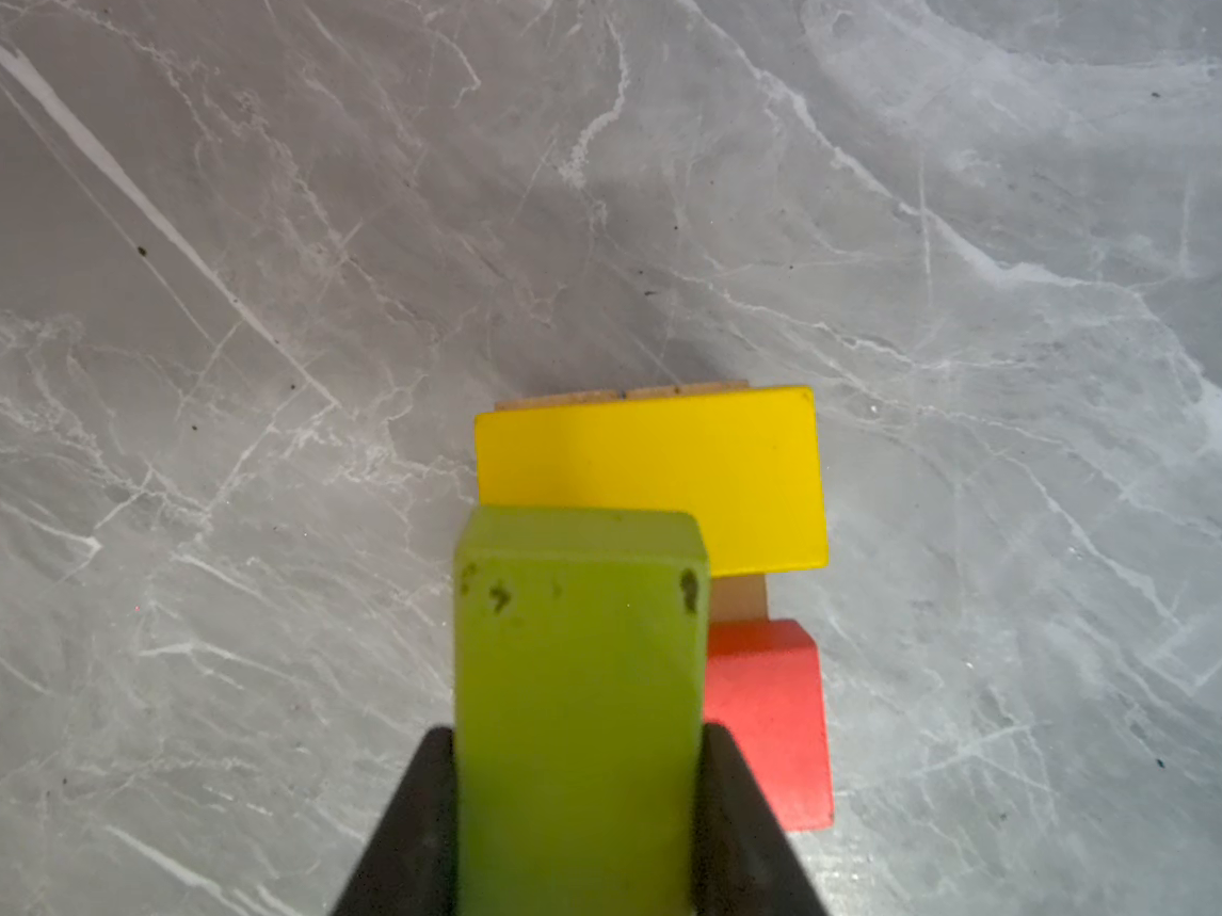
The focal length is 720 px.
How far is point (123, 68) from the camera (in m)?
0.190
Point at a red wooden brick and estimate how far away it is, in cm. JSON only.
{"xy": [770, 716], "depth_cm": 12.3}
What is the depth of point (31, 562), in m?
0.185
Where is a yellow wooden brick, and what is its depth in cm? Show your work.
Position in the image: (648, 472)
Edges: (479, 499), (820, 473)
Apparent size = sqrt((820 - 479)**2 + (499 - 473)**2) = 342 px
Real size ~ 5.9 cm
Depth = focal length * real size / apparent size = 720 * 5.9 / 342 = 12.4 cm
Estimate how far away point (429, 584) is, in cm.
18.4
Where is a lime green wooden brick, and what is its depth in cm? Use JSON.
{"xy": [581, 616], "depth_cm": 8.3}
